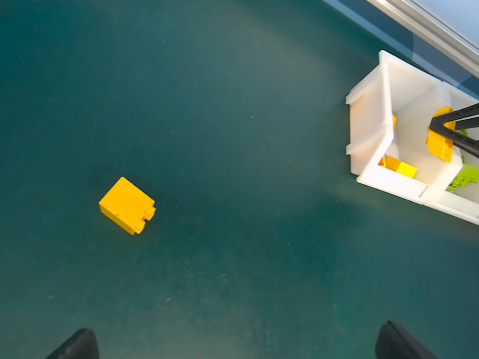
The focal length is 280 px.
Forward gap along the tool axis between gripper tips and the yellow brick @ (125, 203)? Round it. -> 15 cm.
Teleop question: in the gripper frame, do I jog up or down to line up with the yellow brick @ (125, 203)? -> Down.
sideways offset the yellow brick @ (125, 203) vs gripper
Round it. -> Left 10 cm.
